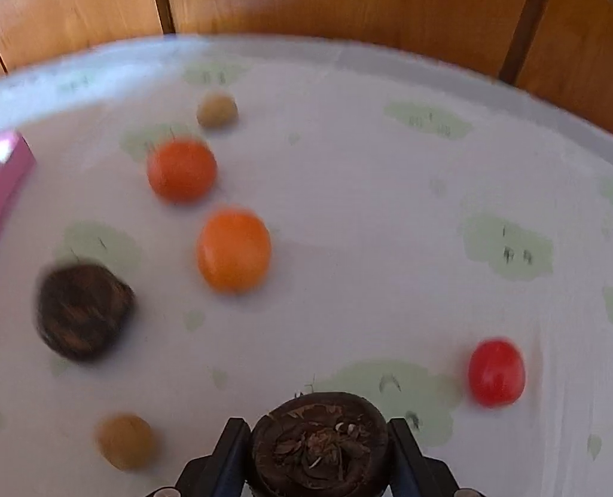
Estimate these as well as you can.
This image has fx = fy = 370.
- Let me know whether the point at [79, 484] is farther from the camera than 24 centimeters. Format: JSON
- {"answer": false}
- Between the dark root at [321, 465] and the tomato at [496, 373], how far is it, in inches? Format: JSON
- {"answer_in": 3.5}
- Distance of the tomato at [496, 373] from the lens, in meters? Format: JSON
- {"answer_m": 0.131}
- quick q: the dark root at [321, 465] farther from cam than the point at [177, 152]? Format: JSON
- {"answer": false}
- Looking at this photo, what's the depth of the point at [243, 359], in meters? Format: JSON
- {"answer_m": 0.154}
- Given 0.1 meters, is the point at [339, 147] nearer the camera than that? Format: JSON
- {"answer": false}
